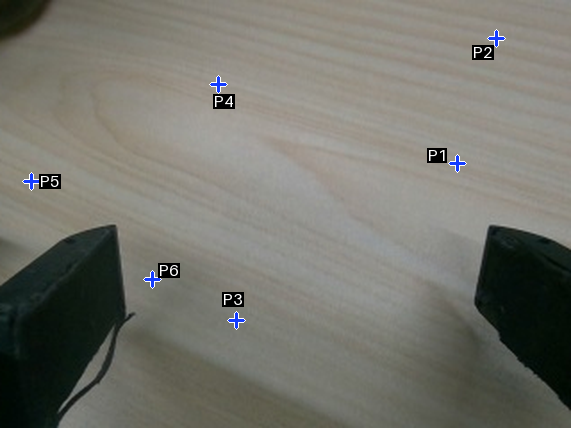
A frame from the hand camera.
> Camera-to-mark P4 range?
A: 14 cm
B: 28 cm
A
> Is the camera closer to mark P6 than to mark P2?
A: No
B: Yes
B
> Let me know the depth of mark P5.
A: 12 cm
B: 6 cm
A
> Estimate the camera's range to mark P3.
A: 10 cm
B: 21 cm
A
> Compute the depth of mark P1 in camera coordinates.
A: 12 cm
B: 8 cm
A
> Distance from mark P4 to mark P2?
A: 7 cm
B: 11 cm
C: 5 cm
B
